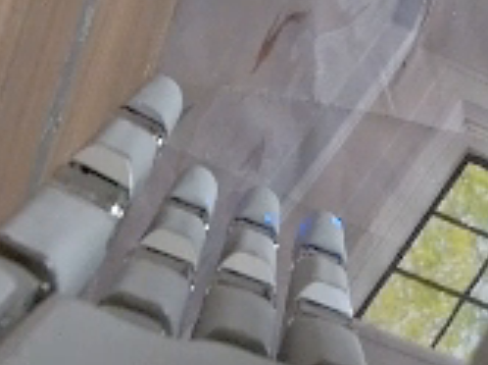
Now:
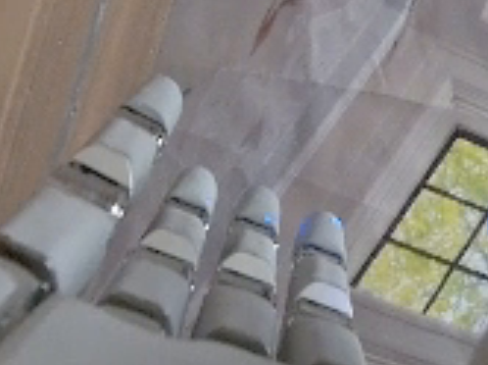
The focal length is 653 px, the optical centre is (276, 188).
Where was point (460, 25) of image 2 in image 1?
[472, 44]
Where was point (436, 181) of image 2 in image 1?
[446, 208]
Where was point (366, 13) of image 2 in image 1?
[373, 31]
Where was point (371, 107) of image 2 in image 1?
[379, 129]
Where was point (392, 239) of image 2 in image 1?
[399, 269]
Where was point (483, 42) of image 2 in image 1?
out of view
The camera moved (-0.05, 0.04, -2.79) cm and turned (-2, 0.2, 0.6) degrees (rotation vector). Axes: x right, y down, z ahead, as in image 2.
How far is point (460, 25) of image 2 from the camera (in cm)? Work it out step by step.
Same point in image 1: (472, 44)
Lens distortion: small, but non-square pixels can throw off triangulation
Depth ≈ 56.1 cm
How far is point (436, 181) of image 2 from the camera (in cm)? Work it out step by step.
Same point in image 1: (446, 208)
Lens distortion: small
Corrected for the turn = (446, 208) rotated by (2, -0.2, -0.6) degrees = (444, 183)
Shift in x = 444 − 436 = 8 px, too small to triangulate
Depth ≈ 58.3 cm
